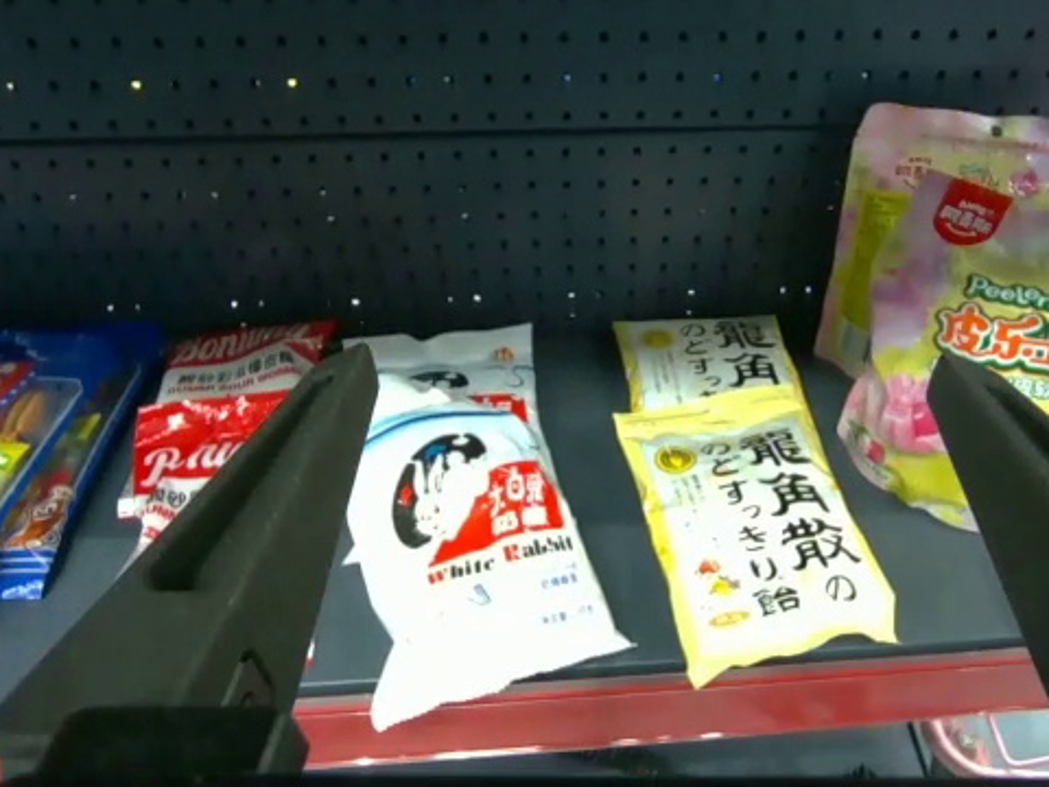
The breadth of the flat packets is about 0.108 m.
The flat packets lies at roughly 0.391 m from the camera.
